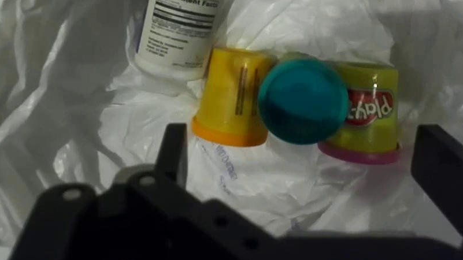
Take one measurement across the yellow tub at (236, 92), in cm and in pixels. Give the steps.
Physical size ≈ 5.9 cm
Edge pixels: (227, 145), (238, 49)
Size in pixels = √((238 − 227)² + (145 − 49)²) = 97 px
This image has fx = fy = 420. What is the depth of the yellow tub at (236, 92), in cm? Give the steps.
Depth = focal length × physical size / size in pixels = 420 × 5.9 / 97 = 25.5 cm
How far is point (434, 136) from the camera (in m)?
0.144
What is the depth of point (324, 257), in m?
0.088
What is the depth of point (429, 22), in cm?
25.7
